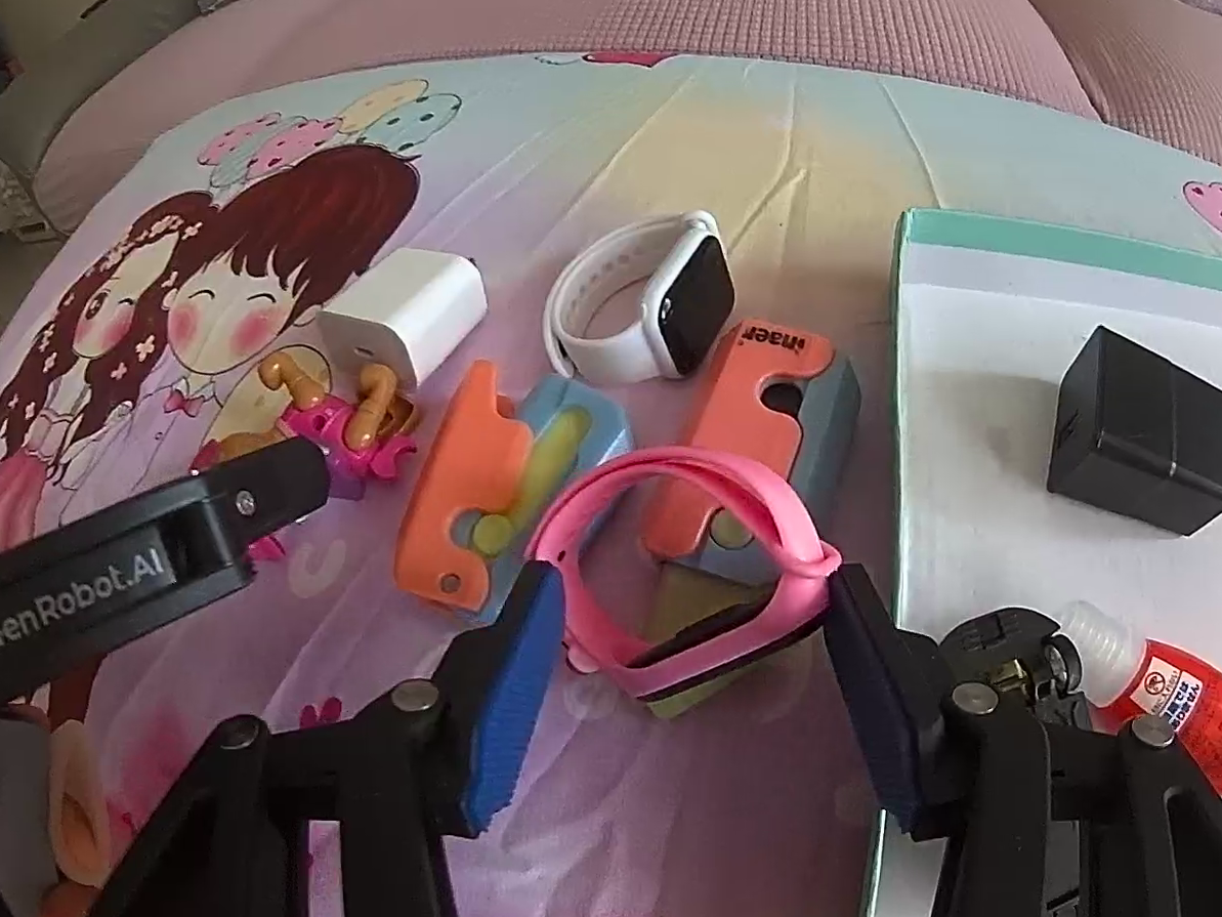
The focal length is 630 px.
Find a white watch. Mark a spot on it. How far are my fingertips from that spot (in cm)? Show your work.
Where the fingertips would meet: pixel (692, 585), depth ~ 12.9 cm
White watch: pixel (678, 253), depth ~ 17.4 cm
Forward = object depth - fingertip depth = 17.4 - 12.9 = 4.5 cm
Right of the fingertips ~ -0.4 cm
Down from the fingertips ~ -8.1 cm
Distance = sqrt(forward**2 + right**2 + down**2) = sqrt(4.5**2 + (-0.4)**2 + (-8.1)**2) = 9.3 cm
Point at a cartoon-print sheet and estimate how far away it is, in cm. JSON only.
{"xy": [616, 882], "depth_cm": 11.5}
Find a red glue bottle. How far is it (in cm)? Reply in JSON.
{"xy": [1134, 674], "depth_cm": 10.7}
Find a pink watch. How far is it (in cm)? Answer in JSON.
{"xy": [747, 633], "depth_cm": 11.1}
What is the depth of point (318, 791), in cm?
6.2
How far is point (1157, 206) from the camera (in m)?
0.217
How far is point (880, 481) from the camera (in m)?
0.166
